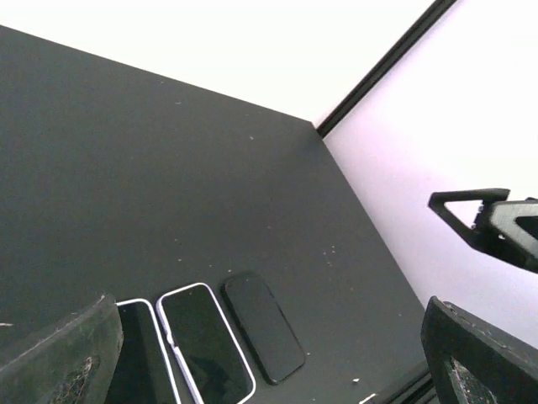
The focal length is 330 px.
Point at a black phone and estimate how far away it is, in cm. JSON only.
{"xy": [262, 323], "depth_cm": 47.1}
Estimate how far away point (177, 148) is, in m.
0.59
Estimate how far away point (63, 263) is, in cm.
36.2
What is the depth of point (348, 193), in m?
0.88
